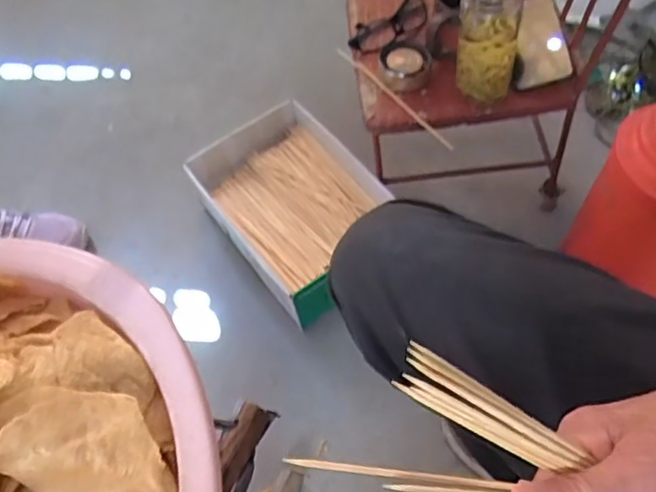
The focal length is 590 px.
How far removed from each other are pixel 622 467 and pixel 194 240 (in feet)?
2.485

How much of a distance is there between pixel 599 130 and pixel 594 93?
7.7cm

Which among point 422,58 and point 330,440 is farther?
point 330,440

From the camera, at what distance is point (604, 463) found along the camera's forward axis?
254 millimetres

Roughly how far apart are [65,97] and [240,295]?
19.18 inches

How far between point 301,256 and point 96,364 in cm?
48.4

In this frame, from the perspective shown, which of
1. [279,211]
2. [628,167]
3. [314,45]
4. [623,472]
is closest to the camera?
[623,472]

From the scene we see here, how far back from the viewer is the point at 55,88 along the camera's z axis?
1.035 metres

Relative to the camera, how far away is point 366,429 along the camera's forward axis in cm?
78.4

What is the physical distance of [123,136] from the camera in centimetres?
104.2

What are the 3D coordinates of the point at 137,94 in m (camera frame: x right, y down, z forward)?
(-0.331, -0.268, 1.044)

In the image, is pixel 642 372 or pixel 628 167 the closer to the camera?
pixel 642 372

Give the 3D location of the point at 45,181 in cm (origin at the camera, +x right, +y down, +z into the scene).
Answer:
(-46.9, -11.1, 101.8)

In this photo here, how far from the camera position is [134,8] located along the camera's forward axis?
128.3cm

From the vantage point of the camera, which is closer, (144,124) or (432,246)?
(432,246)

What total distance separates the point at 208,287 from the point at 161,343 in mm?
504

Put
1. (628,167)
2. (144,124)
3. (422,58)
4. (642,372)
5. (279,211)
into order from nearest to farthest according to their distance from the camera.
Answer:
1. (642,372)
2. (628,167)
3. (422,58)
4. (279,211)
5. (144,124)

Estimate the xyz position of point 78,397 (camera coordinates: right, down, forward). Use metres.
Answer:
(-0.139, 0.084, 0.349)

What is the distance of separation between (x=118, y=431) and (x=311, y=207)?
565 mm

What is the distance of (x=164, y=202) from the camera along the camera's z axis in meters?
0.958

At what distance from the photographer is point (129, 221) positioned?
0.987 m

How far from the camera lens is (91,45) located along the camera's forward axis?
1.415 metres

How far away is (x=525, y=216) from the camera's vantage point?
3.100ft
